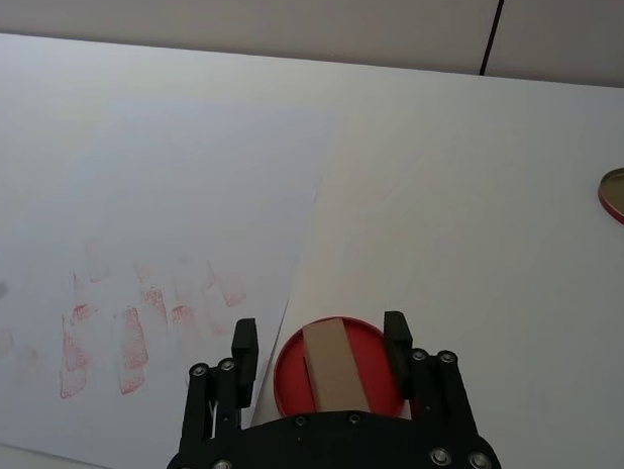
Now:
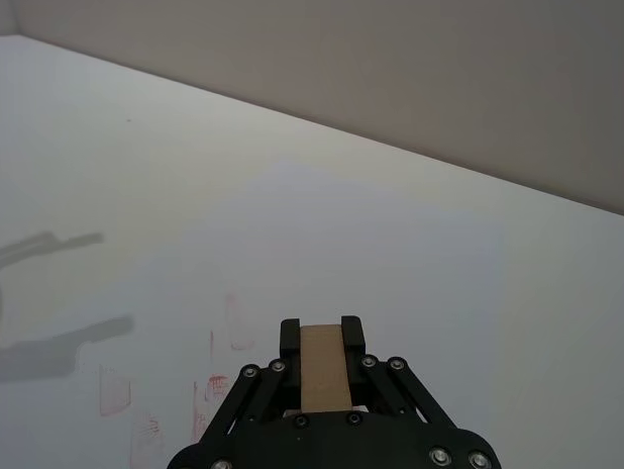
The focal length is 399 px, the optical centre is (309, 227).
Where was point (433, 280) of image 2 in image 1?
[274, 181]
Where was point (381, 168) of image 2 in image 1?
[231, 85]
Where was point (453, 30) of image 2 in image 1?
out of view
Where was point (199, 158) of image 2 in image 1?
[51, 120]
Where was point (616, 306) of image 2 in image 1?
[425, 163]
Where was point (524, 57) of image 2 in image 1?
out of view
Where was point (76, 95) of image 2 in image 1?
out of view
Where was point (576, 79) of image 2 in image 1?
out of view
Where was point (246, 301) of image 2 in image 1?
[111, 244]
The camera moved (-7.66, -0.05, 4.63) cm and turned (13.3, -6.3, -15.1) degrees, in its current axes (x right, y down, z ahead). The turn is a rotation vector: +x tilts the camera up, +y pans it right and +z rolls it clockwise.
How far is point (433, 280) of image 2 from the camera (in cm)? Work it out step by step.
Match in image 1: (274, 181)
Lens distortion: small
With the camera's turn undone = (274, 181) rotated by (-13.3, 6.3, 15.1) degrees = (319, 271)
Shift in x = 319 - 433 = -114 px
Pixels from centre = 319 - 309 = 10 px
Depth = (focal length * move right - pixels from centre * move ahead) / shift = (399 * (-7.66) - 10 * 4.63) / (-114) = (-3056.34 - 46.3) / (-114) = -3102.64 / (-114) = 27.2 cm
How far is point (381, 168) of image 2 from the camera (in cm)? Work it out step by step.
Match in image 1: (231, 85)
Lens distortion: small
With the camera's turn undone = (231, 85) rotated by (-13.3, 6.3, 15.1) degrees = (304, 174)
Shift in x = 304 - 381 = -77 px
Pixels from centre = 304 - 309 = -5 px
Depth = (focal length * move right - pixels from centre * move ahead) / shift = (399 * (-7.66) - (-5) * 4.63) / (-77) = (-3056.34 - (-23.15)) / (-77) = -3033.19 / (-77) = 39.4 cm
